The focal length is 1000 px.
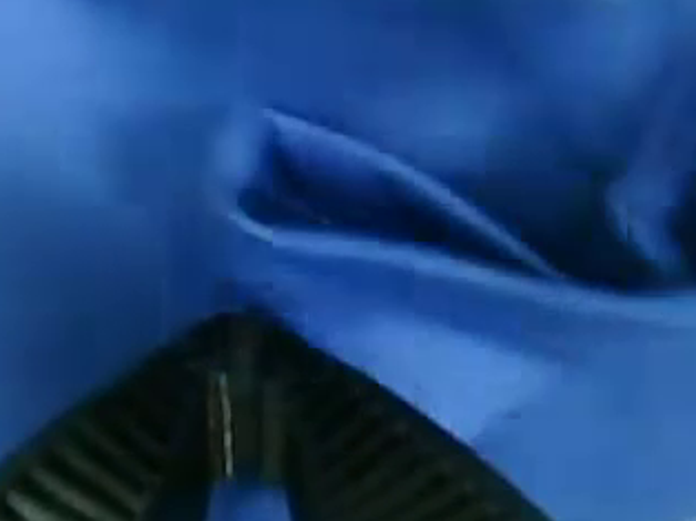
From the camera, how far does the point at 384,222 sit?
0.127 meters

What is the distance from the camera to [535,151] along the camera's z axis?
0.410 feet

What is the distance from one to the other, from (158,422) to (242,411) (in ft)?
0.044

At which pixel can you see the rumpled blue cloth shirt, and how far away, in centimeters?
[45,7], 11.2 centimeters

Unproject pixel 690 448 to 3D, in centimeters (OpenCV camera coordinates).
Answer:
(4.8, 2.6, 14.6)

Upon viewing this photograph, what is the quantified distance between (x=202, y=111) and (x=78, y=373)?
0.039 meters

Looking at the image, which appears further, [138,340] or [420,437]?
[138,340]

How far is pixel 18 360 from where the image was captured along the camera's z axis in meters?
0.130

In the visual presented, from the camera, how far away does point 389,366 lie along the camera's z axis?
0.442ft

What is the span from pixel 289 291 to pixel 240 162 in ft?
0.060

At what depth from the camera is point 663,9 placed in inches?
4.58

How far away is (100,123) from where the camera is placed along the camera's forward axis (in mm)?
119

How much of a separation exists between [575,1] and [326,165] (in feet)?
0.114

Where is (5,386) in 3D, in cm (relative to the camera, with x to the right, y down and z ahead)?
(-4.5, 1.7, 13.1)

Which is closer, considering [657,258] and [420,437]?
[420,437]

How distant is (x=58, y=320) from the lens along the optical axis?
0.128 m

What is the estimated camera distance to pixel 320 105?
0.396 ft
